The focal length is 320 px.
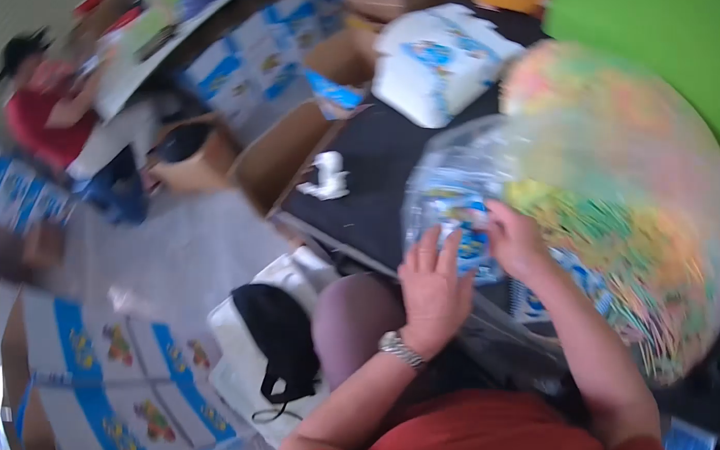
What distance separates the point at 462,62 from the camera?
20.98 inches

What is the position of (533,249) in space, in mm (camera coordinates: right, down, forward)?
(197, 28, 319)

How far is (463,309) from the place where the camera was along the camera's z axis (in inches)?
13.68

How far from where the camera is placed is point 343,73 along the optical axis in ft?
3.409

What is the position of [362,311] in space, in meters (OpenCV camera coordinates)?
(0.003, 0.117, 0.417)

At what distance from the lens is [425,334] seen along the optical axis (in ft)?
1.094

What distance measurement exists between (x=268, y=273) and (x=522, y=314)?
57.5cm

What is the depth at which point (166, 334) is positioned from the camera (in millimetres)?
809

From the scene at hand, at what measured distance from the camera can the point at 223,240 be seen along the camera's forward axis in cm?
127.3

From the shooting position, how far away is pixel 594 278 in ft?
1.261

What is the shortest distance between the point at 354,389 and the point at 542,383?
318 millimetres

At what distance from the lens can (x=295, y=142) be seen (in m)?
1.014

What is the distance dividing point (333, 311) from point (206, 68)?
135.3 cm

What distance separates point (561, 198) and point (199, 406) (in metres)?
0.977

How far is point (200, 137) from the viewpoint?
3.685 ft

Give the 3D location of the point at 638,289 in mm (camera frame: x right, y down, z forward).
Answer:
(457, 105, 361)

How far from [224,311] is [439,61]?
28.59 inches

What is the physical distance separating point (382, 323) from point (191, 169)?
1150mm
